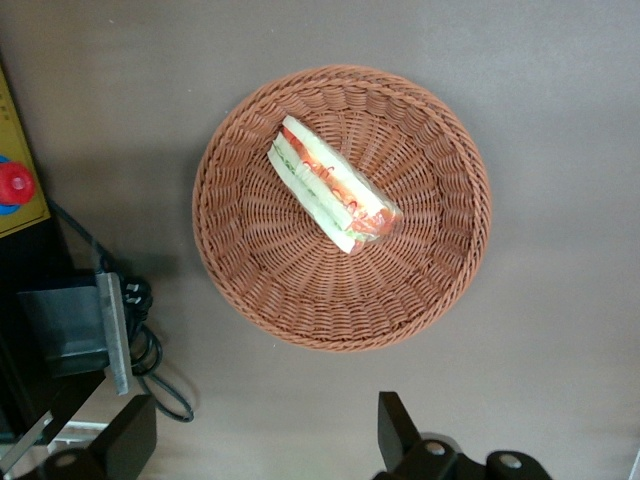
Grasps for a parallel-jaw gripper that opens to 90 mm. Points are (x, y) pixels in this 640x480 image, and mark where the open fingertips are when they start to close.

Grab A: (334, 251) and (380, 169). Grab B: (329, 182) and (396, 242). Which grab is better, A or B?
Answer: A

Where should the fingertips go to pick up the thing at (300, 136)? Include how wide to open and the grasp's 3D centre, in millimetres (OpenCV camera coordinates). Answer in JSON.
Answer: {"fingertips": [[316, 234], [371, 171]], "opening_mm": 72, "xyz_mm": [17, -34, 327]}

